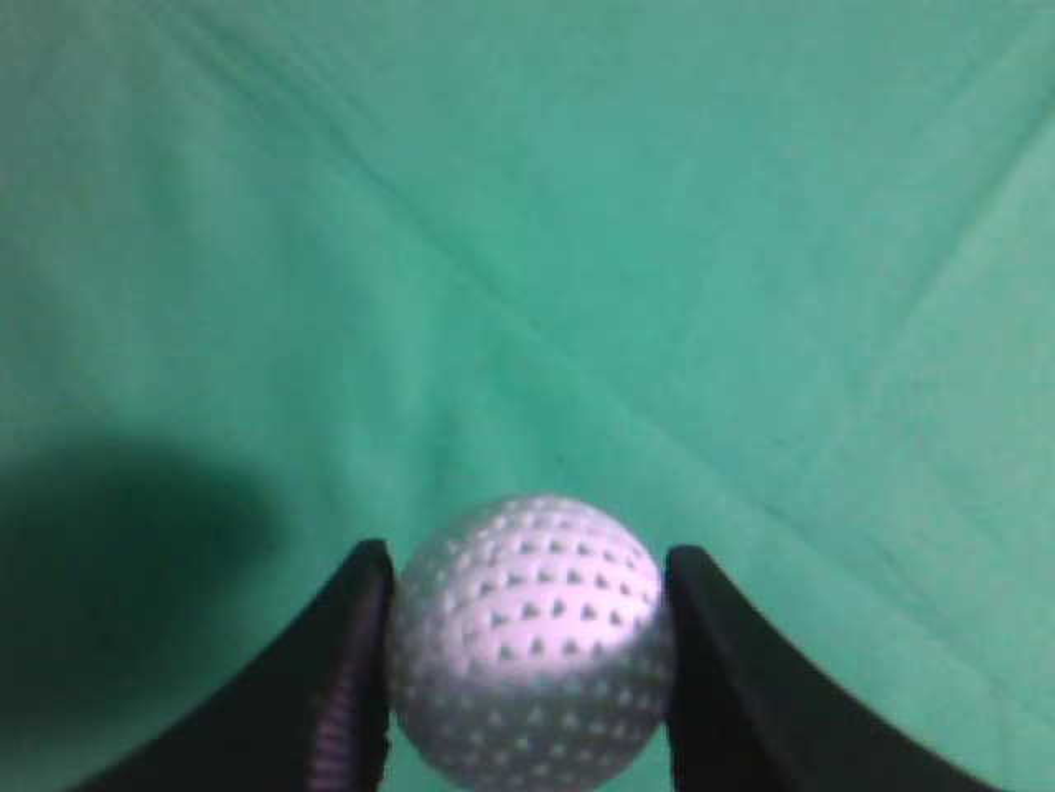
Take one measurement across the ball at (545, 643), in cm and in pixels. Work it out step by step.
Actual span ≈ 3.5 cm
Edges: (386, 643), (673, 643)
Apparent span = 673 - 386 = 287 px
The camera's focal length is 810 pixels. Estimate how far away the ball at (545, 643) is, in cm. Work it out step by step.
Distance from the camera = focal length × actual span / apparent span = 810 × 3.5 / 287 = 9.9 cm
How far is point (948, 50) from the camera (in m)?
0.242
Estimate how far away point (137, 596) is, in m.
0.239
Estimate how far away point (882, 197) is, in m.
0.240
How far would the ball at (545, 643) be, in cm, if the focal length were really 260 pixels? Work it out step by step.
Distance from the camera = focal length × actual span / apparent span = 260 × 3.5 / 287 = 3.2 cm
